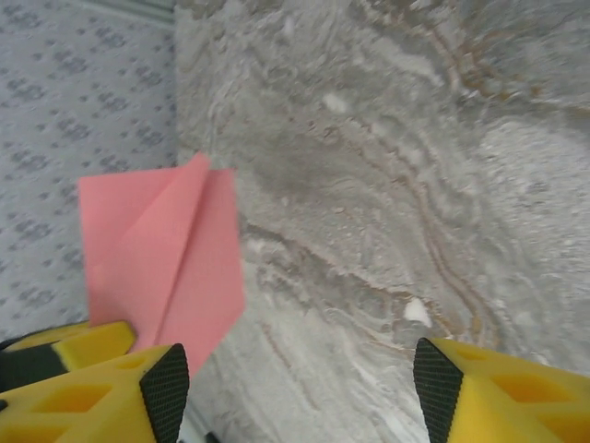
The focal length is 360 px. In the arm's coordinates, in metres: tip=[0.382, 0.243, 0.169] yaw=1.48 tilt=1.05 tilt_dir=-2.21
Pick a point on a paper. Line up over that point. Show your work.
Paper: pixel (171, 267)
Where the gripper would land: (553, 292)
Gap right in the picture ≈ -0.152 m
Gap up in the picture ≈ 0.012 m
Picture right, in the arm's axes = (cos(yaw), sin(yaw)) = (cos(1.48), sin(1.48)) = (0.091, 0.996)
Picture up, in the arm's axes = (-sin(yaw), cos(yaw)) = (-0.996, 0.091)
Move = gap right * picture right + gap up * picture up = -0.152 * (0.091, 0.996) + 0.012 * (-0.996, 0.091) = (-0.026, -0.150) m
Goal = tip + move = (0.382, 0.243) + (-0.026, -0.150) = (0.356, 0.093) m
Length of the move = sqrt((-0.026)^2 + (-0.150)^2) = 0.152 m
Lined up to begin with (within 0.02 m)? 0.152 >= 0.02, so no
